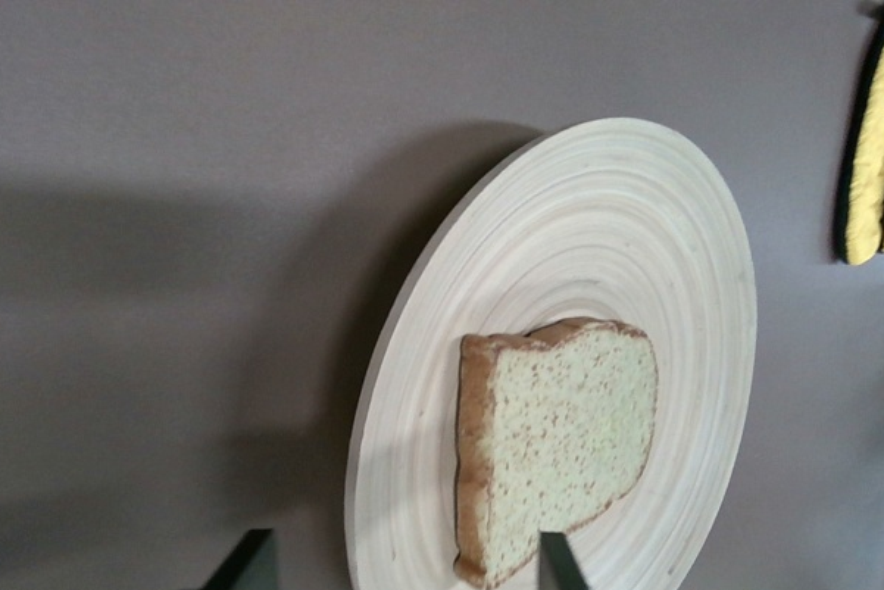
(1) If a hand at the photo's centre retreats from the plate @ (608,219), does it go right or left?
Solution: Left
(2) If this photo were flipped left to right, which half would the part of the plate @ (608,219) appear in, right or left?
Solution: Left
